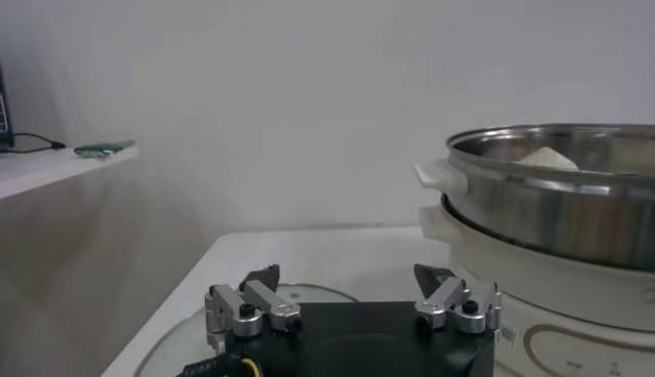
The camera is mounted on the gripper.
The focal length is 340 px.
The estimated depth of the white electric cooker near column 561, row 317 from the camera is 284 mm.
